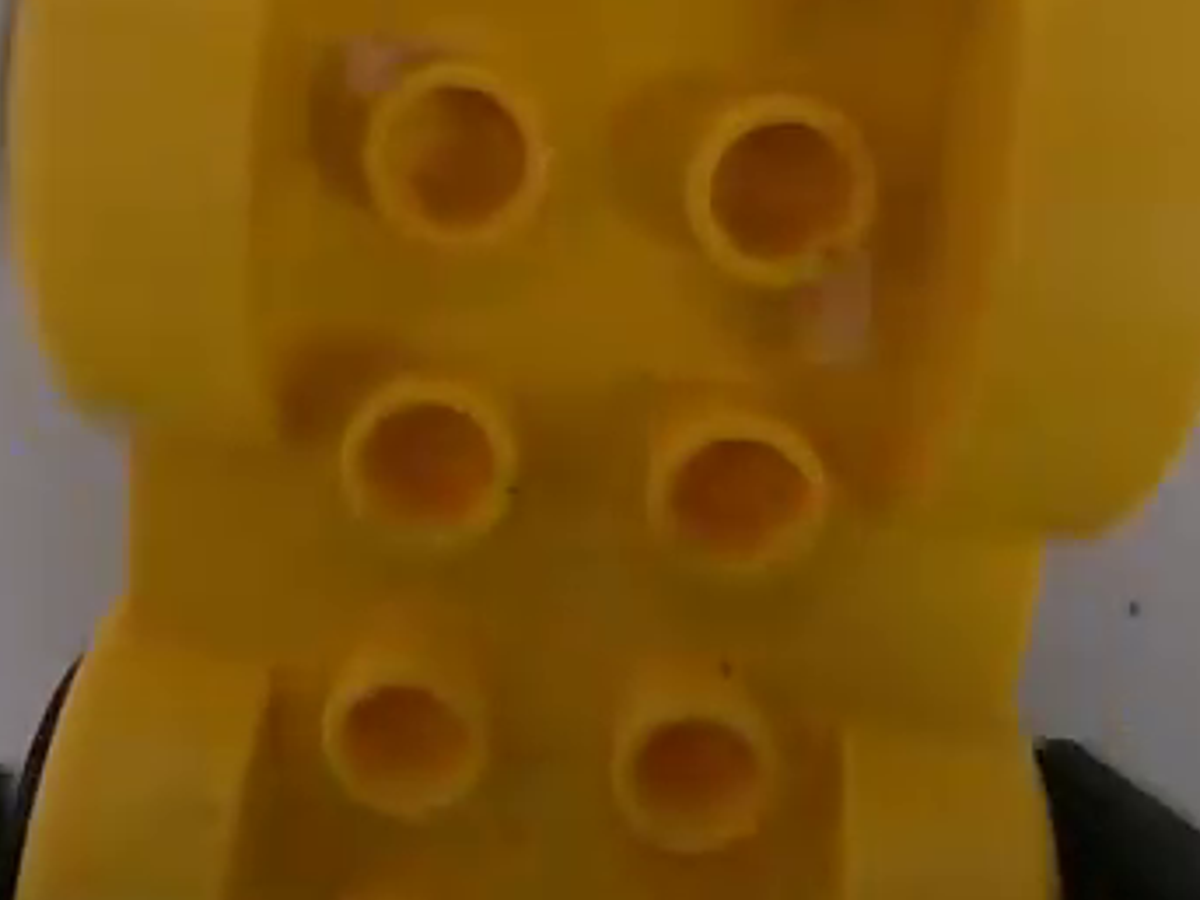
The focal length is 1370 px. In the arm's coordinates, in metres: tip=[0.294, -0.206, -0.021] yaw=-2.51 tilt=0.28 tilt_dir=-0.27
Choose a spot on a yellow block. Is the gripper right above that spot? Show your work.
Yellow block: at (645, 141)
Where the gripper would land: (523, 824)
Error right in the picture ≈ 0.008 m
Error up in the picture ≈ 0.049 m
Picture right, in the arm's axes = (cos(yaw), sin(yaw)) = (cos(-2.51), sin(-2.51)) = (-0.807, -0.590)
Picture up, in the arm's axes = (-sin(yaw), cos(yaw)) = (0.590, -0.807)
Move = error right × picture right + error up × picture up = 0.008 × (-0.807, -0.590) + 0.049 × (0.590, -0.807) = (0.022, -0.044) m
Target = tip + move = (0.294, -0.206) + (0.022, -0.044) = (0.316, -0.250) m
Length of the move = √(0.022² + (-0.044)²) = 0.049 m
Lined up (within 0.02 m)? 0.049 ≥ 0.02, so no
